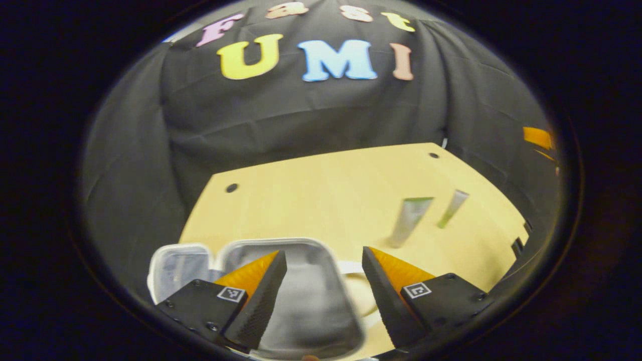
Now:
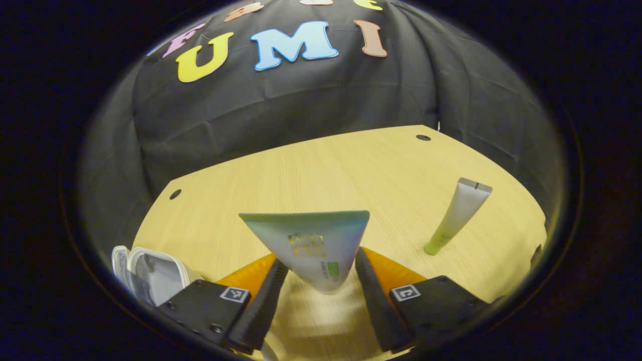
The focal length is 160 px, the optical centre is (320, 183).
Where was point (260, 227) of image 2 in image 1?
[410, 202]
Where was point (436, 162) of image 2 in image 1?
[442, 176]
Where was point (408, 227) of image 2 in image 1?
[430, 211]
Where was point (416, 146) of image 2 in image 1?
[428, 162]
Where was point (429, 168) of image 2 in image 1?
[438, 180]
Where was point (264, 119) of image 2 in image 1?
[309, 126]
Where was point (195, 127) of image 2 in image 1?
[238, 125]
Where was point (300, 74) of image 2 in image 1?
[343, 91]
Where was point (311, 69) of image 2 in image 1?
[353, 88]
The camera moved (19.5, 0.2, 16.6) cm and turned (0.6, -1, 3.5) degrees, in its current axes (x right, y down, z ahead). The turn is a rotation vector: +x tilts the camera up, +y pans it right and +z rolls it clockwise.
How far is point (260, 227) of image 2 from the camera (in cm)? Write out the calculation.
Same point in image 1: (410, 202)
Lens distortion: too large to triangulate
Estimated depth ~ 7.9 cm
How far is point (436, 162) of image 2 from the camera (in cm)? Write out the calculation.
Same point in image 1: (442, 176)
Lens distortion: too large to triangulate
Estimated depth ~ 33.3 cm
